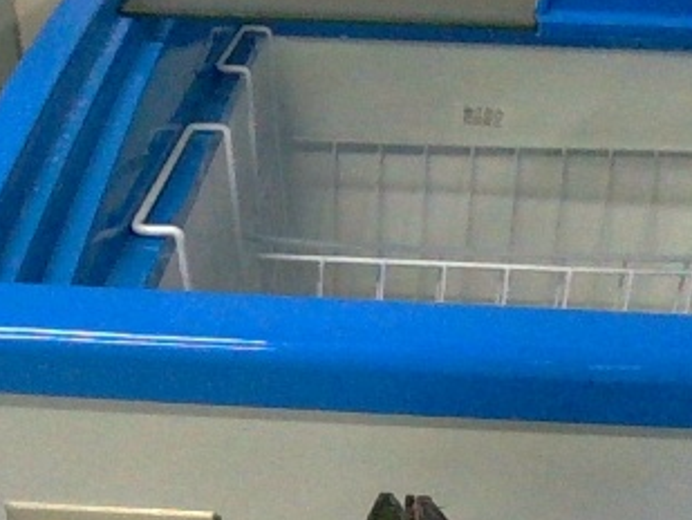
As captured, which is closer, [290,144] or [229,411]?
[229,411]

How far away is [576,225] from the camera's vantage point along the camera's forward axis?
2.656ft

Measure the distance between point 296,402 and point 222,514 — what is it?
0.05 m

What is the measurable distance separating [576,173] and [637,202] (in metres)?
0.06

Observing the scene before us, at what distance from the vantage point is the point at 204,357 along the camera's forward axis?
0.830ft

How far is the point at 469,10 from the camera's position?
45.3 cm

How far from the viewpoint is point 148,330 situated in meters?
0.26

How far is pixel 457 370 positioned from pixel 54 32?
0.25 meters

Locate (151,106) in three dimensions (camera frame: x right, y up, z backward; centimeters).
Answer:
(-9.2, 7.2, -42.5)

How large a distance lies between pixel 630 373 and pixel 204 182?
0.27 meters

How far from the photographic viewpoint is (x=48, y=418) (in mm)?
269

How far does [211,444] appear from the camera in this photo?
0.887ft

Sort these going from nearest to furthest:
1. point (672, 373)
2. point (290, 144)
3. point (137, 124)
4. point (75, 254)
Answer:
point (672, 373), point (75, 254), point (137, 124), point (290, 144)

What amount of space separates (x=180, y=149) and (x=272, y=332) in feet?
0.75

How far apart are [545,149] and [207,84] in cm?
34.3

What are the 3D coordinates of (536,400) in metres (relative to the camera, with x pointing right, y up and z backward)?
(0.054, -0.040, -0.254)

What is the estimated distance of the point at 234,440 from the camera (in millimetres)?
269

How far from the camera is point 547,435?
26.3 centimetres

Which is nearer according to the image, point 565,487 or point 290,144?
point 565,487

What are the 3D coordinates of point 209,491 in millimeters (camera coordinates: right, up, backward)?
(-43, -74, -278)

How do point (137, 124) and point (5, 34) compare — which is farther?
point (5, 34)

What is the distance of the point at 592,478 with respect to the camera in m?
0.27

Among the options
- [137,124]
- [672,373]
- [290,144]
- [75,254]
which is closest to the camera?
[672,373]
